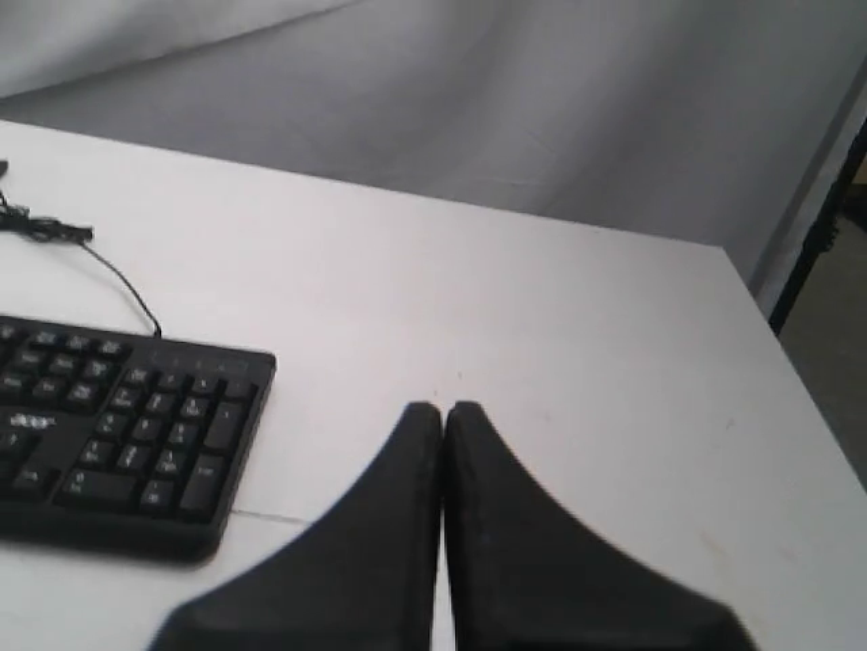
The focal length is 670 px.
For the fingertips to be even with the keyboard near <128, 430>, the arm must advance 22 cm.
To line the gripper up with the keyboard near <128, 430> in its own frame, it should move 17 cm to the left and 12 cm down.
